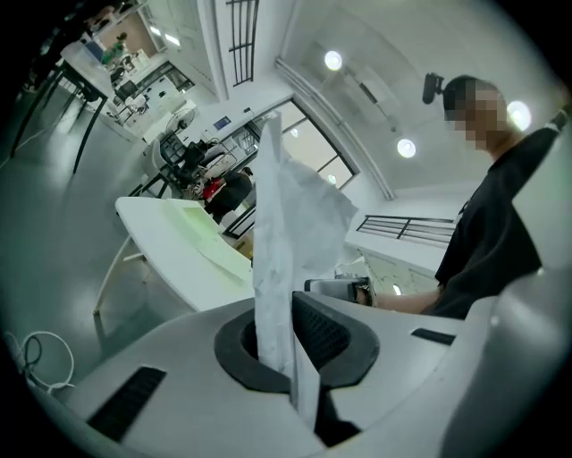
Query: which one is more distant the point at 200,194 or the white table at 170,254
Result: The point at 200,194 is farther.
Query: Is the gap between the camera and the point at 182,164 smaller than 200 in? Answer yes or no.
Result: yes
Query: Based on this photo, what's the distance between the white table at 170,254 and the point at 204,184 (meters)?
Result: It comes to 3.298 m.
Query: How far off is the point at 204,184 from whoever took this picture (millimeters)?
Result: About 2921 mm.
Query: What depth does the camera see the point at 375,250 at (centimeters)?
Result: Maybe 273.3 cm.
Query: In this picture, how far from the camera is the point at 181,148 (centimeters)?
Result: 260.8 cm.
